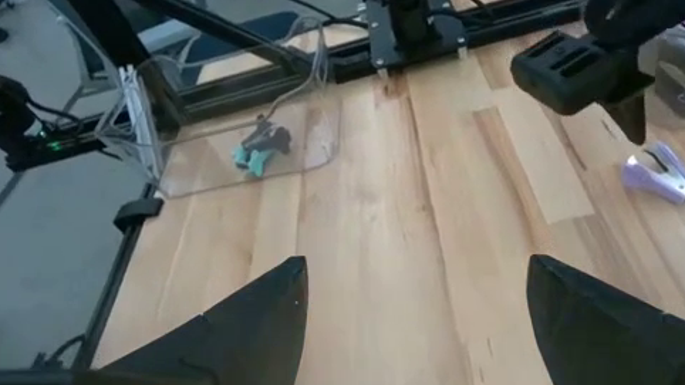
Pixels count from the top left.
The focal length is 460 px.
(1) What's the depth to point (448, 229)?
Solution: 41.5 cm
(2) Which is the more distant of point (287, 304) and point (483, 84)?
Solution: point (483, 84)
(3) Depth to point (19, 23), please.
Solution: 482.3 cm
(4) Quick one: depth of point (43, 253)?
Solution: 211.6 cm
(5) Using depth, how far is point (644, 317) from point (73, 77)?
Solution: 388.8 cm
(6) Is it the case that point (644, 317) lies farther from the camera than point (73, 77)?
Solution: no
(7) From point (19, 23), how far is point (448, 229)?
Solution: 576.3 cm
